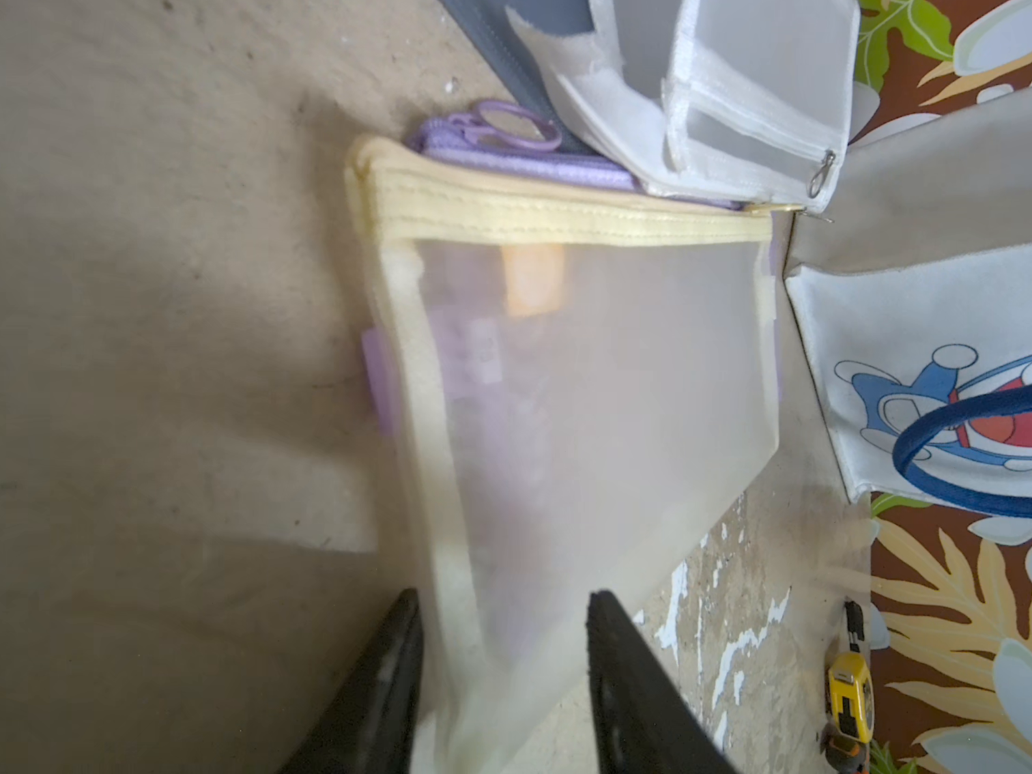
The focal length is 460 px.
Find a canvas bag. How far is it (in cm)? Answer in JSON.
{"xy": [975, 284], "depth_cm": 28.1}
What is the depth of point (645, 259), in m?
0.139
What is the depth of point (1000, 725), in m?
0.528
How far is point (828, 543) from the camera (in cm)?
40.7
